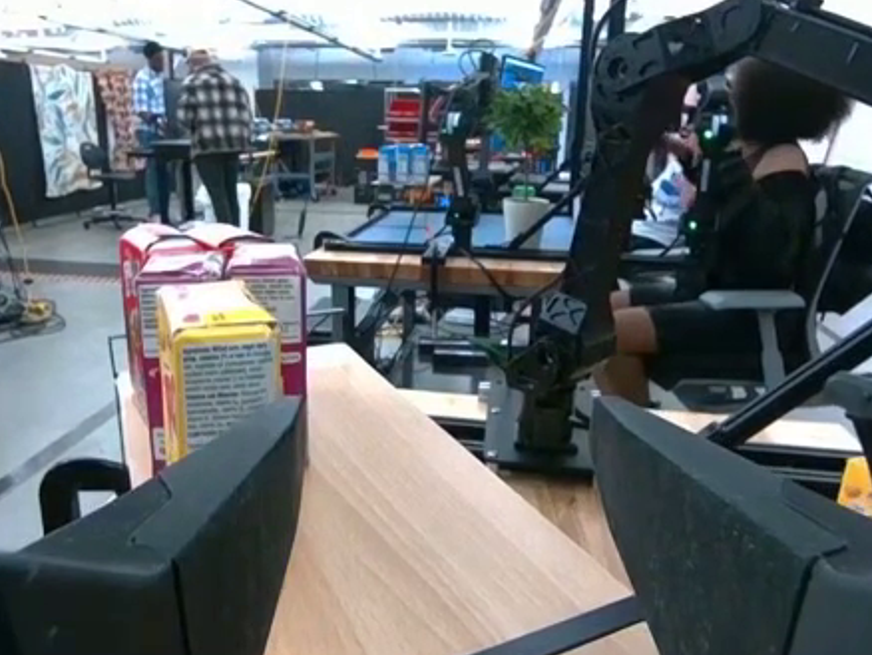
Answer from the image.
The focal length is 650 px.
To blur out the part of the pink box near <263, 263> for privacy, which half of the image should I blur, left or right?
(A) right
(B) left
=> B
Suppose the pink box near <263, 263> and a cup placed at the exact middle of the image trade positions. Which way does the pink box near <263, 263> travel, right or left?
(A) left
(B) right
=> B
